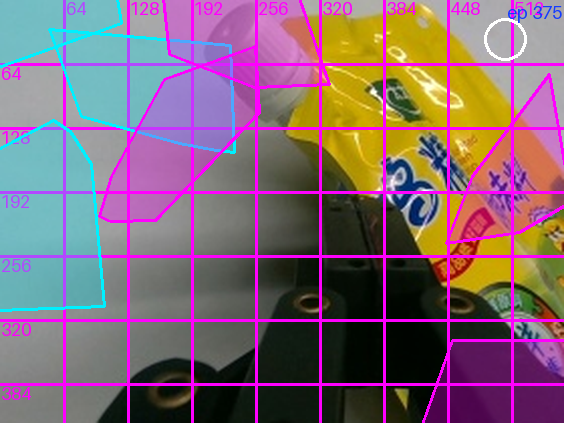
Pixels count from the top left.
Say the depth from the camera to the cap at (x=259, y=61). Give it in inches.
4.0 in
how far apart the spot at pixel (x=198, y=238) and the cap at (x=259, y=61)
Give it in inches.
2.6 in
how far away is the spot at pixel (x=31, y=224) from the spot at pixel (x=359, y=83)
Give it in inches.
4.4 in
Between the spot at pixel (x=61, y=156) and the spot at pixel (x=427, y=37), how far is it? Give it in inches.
6.0 in
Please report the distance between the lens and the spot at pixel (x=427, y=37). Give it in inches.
7.3 in
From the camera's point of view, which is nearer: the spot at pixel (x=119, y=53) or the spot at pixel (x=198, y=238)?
The spot at pixel (x=198, y=238)
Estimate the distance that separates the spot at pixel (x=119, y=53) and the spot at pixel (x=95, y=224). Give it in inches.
3.4 in
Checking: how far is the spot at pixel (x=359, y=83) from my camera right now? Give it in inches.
5.7 in
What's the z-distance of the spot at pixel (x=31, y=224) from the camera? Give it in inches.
5.3 in
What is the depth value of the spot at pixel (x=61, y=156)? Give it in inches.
6.0 in
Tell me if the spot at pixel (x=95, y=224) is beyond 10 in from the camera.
No
